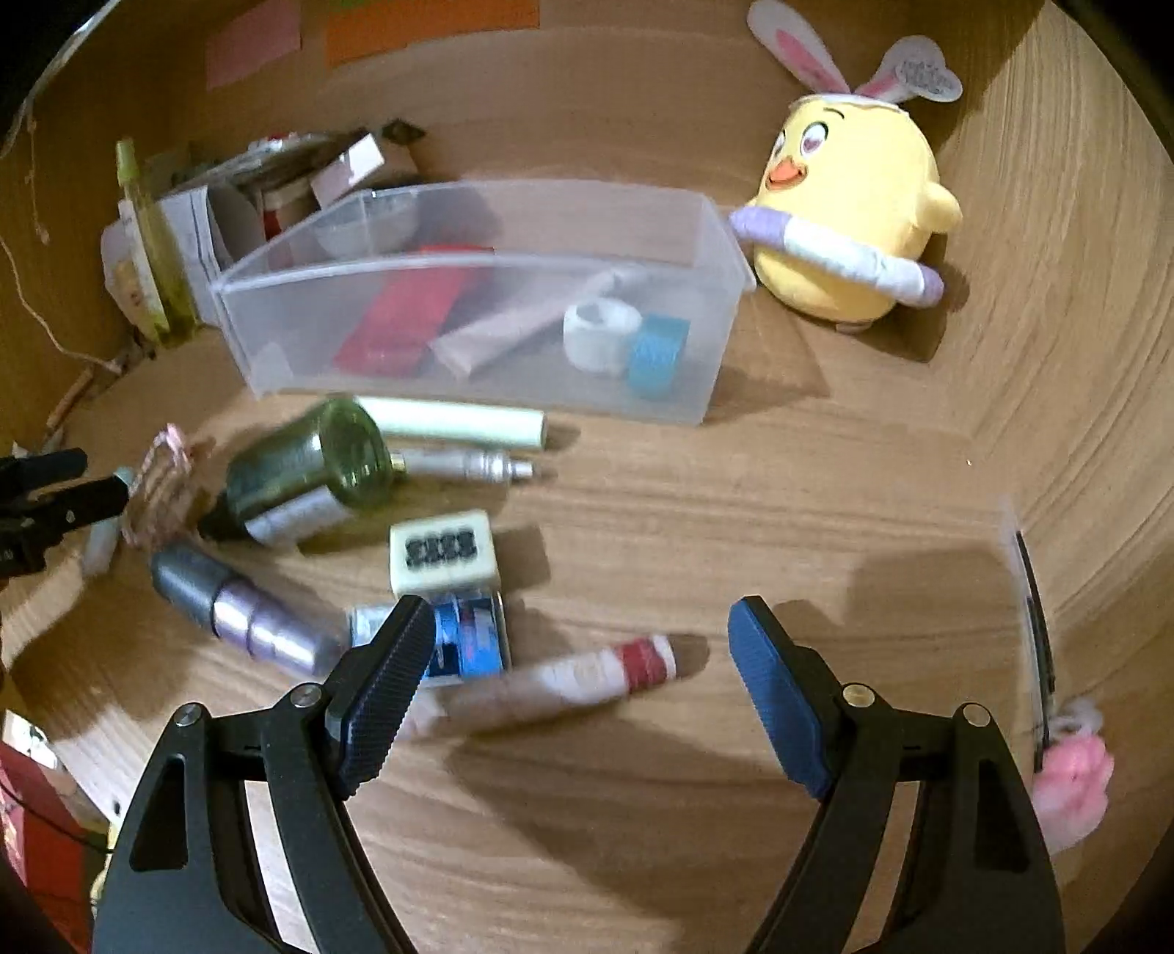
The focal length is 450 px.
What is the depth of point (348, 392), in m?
0.215
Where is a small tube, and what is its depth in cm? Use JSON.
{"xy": [585, 680], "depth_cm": 11.1}
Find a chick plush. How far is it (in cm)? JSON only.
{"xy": [850, 177], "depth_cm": 18.4}
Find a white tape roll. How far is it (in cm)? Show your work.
Position in the image: (601, 329)
Opposite edges: (563, 323), (631, 345)
Apparent size = sqrt((631 - 563)^2 + (345 - 323)^2) = 71 px
True size ≈ 2.8 cm
Depth = focal length * true size / apparent size = 450 * 2.8 / 71 = 17.7 cm
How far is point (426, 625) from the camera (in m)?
0.105
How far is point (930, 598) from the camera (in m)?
0.138
